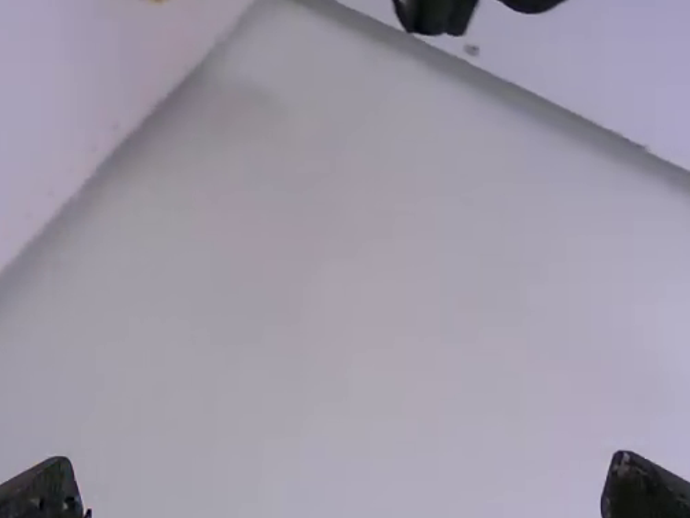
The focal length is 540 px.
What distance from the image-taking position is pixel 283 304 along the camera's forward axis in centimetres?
52.8

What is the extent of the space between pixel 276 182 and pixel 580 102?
425mm

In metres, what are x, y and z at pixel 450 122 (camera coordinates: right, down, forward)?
(0.137, -0.176, 0.711)

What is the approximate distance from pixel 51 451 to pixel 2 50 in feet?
0.929

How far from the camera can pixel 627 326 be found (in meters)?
0.603

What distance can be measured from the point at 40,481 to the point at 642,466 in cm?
9.5

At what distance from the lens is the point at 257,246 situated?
0.557m

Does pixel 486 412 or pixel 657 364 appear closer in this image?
pixel 486 412

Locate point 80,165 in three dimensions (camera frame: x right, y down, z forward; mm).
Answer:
(-239, -84, 487)

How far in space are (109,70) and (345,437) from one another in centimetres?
37.7

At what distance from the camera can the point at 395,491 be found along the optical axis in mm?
446

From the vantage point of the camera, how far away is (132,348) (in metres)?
0.462

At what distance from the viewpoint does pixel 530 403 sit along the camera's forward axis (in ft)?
1.712

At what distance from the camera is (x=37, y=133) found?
407 mm

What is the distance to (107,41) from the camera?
1.464 feet

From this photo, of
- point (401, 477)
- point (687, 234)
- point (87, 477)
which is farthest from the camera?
point (687, 234)

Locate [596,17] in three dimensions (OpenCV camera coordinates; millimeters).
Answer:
(293, -281, 642)

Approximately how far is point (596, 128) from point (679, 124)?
0.120m

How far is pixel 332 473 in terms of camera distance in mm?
444

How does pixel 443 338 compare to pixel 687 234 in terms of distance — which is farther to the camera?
pixel 687 234

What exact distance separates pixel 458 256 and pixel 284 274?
7.62 inches

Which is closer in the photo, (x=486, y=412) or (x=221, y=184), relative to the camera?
(x=486, y=412)

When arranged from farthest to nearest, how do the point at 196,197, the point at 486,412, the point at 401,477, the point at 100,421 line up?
the point at 196,197
the point at 486,412
the point at 401,477
the point at 100,421
